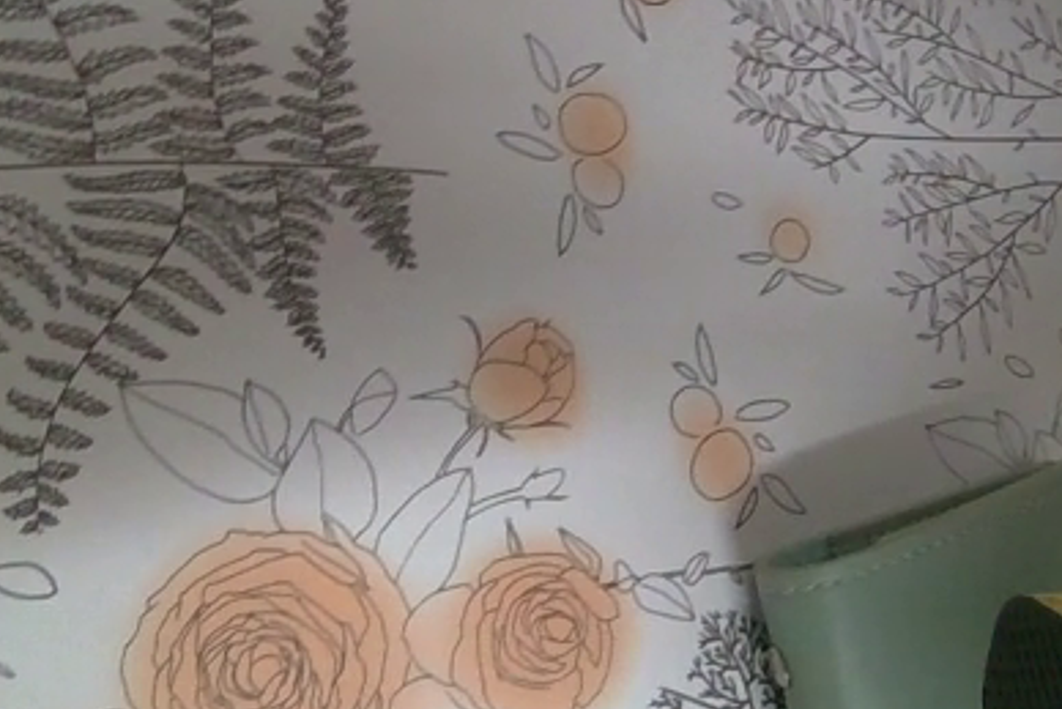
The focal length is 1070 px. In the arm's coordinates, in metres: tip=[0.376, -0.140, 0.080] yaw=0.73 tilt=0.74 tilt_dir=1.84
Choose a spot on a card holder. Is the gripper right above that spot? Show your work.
Card holder: at (934, 696)
Spot straight below the gripper: (305, 584)
Gap right in the image ≈ 0.095 m
Gap up in the image ≈ -0.020 m
Image right, in the arm's axes = (cos(yaw), sin(yaw)) = (cos(0.73), sin(0.73)) = (0.745, 0.667)
Image up, in the arm's axes = (-sin(yaw), cos(yaw)) = (-0.667, 0.745)
Move = gap right × image right + gap up × image up = 0.095 × (0.745, 0.667) + (-0.020) × (-0.667, 0.745) = (0.084, 0.048) m
New position = tip + move = (0.376, -0.140) + (0.084, 0.048) = (0.460, -0.092) m
Length of the move = √(0.084² + 0.048²) = 0.097 m
Lined up (within 0.02 m)? 0.097 ≥ 0.02, so no
